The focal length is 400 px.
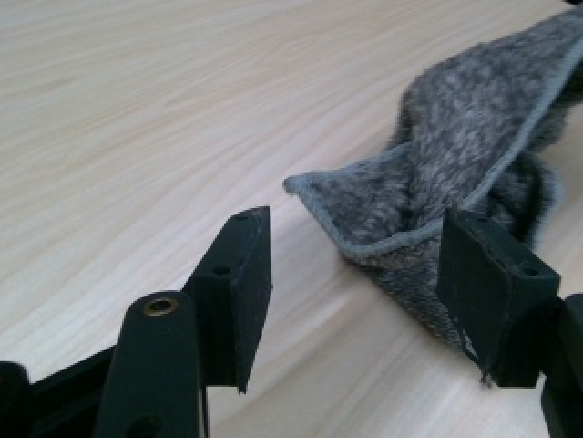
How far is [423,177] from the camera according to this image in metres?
0.175

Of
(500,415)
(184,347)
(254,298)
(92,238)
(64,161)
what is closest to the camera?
(184,347)

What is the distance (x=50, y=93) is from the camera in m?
0.260

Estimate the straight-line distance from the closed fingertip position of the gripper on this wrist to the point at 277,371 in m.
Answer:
0.090

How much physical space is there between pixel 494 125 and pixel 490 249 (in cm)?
10.4

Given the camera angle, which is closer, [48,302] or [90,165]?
[48,302]

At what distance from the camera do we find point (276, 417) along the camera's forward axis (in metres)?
0.164

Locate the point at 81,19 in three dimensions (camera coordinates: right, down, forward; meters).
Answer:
(-0.158, -0.151, 0.309)

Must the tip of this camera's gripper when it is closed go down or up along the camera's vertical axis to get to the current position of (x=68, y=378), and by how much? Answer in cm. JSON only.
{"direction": "down", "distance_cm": 2.0}

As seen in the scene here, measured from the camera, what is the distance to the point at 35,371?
17.0 centimetres

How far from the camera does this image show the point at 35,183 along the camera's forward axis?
222mm

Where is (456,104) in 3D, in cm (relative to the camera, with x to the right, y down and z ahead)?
(7.5, -5.2, 17.3)

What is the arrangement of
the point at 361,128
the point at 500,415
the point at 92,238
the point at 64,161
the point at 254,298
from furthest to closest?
the point at 361,128 → the point at 64,161 → the point at 92,238 → the point at 500,415 → the point at 254,298

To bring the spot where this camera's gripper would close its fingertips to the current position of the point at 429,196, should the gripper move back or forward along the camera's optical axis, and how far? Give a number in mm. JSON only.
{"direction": "forward", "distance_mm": 60}

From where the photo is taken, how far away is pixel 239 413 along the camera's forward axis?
0.164 m

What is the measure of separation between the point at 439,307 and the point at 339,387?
2.32 inches

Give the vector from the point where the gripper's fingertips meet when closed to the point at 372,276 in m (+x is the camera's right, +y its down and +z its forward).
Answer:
(0.022, 0.023, 0.088)

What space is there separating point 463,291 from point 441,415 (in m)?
0.106

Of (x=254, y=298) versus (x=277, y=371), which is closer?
(x=254, y=298)

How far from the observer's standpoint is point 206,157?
0.239 m

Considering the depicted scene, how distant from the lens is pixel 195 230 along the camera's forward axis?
211 millimetres

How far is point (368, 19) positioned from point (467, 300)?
322mm

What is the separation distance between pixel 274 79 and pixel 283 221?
0.400ft

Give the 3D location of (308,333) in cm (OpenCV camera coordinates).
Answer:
(0.8, 5.3, 18.4)

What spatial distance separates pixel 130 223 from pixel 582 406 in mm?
201

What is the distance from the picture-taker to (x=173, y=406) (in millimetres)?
52

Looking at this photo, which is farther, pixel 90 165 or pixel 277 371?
pixel 90 165
